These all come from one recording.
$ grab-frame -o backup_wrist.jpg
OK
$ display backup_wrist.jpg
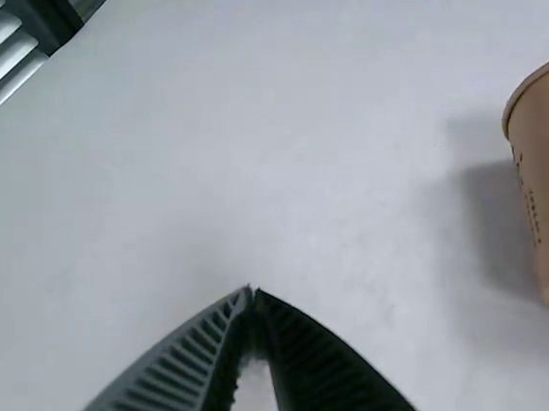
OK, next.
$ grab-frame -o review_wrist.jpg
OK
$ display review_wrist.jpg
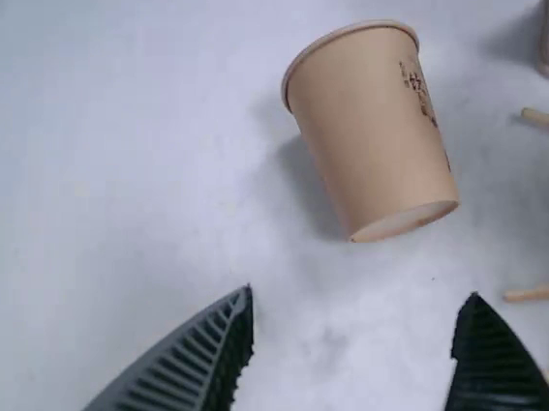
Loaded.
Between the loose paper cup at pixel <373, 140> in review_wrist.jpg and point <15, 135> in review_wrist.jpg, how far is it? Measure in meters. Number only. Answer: 0.242
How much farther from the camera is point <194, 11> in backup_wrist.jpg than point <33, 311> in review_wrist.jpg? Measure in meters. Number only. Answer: 0.068
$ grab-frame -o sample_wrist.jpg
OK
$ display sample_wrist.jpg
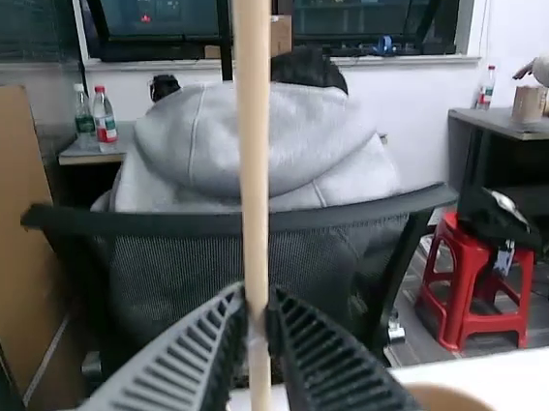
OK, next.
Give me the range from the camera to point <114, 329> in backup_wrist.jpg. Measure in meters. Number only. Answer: 0.202
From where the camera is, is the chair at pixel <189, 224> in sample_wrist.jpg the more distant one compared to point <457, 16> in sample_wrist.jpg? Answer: No.
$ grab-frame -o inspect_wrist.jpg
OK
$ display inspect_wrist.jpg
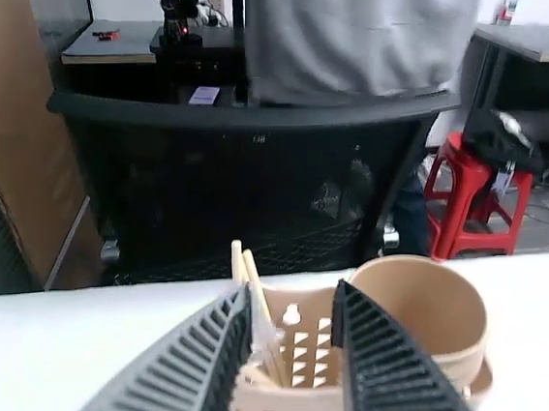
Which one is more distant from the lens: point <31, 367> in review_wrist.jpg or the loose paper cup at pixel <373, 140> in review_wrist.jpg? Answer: point <31, 367> in review_wrist.jpg
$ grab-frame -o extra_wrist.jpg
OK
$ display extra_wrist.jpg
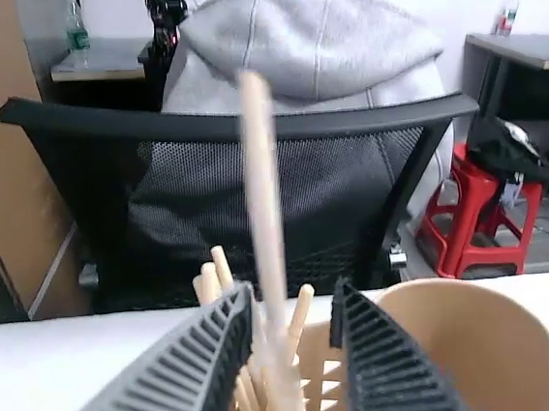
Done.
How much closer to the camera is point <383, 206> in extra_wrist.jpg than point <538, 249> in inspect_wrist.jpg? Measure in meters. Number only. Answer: 0.907
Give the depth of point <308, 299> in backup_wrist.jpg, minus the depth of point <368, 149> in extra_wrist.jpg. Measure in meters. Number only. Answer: -0.326
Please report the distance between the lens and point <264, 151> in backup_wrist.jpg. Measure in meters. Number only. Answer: 0.236
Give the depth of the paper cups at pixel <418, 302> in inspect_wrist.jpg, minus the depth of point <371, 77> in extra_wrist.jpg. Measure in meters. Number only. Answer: -0.382
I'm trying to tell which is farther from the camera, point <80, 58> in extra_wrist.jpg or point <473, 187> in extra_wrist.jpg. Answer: point <80, 58> in extra_wrist.jpg
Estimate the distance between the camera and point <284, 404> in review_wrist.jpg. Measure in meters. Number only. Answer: 0.201
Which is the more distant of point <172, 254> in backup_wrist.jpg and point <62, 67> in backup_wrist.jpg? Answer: point <62, 67> in backup_wrist.jpg
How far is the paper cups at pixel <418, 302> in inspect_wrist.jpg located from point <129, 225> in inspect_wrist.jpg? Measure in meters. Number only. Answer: 0.454
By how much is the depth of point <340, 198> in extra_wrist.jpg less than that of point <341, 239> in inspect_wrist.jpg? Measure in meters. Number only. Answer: 0.142
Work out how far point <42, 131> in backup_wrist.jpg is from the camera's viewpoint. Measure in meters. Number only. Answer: 0.285
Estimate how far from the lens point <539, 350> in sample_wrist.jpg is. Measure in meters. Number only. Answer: 0.438
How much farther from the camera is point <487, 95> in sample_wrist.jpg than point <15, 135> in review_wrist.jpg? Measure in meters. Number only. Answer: 1.783
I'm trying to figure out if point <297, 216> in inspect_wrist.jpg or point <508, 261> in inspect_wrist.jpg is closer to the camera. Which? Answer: point <508, 261> in inspect_wrist.jpg
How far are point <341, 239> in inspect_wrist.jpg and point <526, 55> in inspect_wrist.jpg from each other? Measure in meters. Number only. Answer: 1.336
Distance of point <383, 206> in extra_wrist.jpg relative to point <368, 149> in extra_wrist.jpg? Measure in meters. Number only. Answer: 0.101
